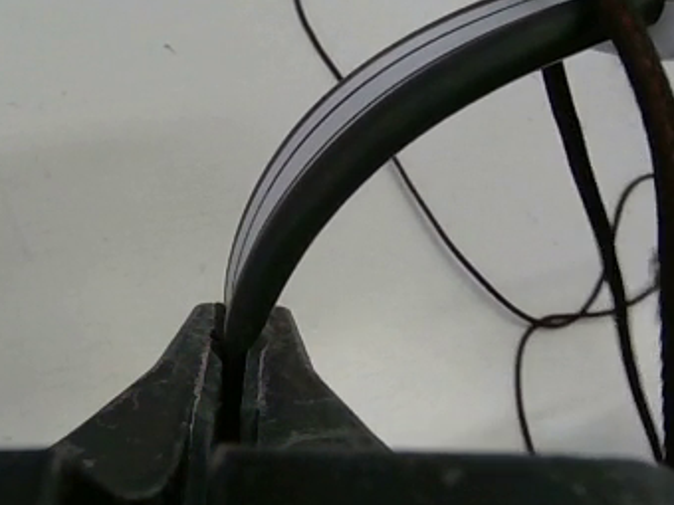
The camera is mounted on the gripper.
Between point (157, 474) and point (575, 349), which is at greater depth?
Point (575, 349)
the depth at point (187, 367)?
10.6 centimeters
Along the viewing direction, how far away is point (403, 185)?
62.2 centimeters
